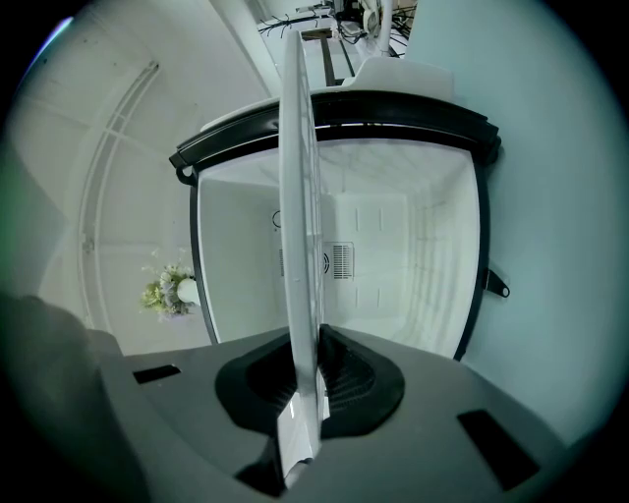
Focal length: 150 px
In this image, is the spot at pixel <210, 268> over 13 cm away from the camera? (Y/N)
Y
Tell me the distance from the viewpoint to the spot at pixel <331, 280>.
37.8 cm
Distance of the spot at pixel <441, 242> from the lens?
21.5 cm
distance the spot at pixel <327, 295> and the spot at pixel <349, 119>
36.3 cm
